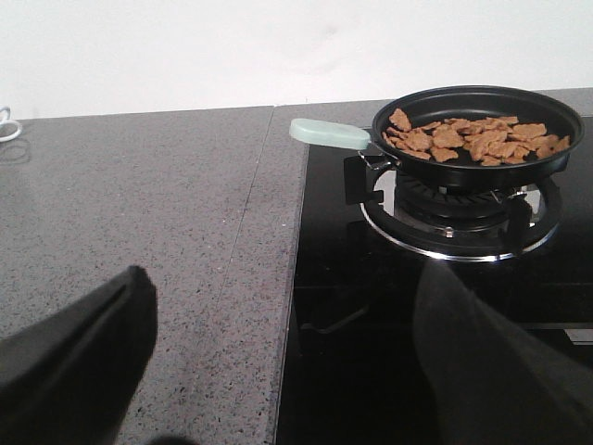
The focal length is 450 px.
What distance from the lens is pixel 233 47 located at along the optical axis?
0.65m

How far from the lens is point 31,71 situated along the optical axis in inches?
27.04

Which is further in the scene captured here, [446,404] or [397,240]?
[397,240]

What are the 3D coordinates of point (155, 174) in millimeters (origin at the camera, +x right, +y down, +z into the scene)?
(-171, -33, 548)

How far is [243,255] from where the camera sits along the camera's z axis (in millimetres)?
410

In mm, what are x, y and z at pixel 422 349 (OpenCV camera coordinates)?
(30, 35, 108)

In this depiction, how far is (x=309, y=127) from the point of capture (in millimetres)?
336

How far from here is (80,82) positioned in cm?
69.2

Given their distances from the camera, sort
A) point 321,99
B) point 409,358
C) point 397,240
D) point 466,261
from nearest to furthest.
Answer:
point 409,358, point 466,261, point 397,240, point 321,99

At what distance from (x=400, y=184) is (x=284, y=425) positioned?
231 mm

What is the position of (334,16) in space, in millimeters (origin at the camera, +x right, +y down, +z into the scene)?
(51, -250, 615)

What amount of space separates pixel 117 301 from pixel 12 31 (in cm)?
72.5

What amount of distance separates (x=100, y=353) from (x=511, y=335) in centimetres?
7.4

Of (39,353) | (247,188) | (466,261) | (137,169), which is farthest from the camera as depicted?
(137,169)

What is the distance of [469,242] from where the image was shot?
1.206 feet

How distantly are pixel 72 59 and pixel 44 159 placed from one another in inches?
6.51

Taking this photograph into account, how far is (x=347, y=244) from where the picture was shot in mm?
403

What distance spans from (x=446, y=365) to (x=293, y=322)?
0.25m

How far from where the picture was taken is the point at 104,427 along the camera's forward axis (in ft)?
0.28

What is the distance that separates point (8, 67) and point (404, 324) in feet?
2.25

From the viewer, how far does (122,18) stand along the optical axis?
63.3cm
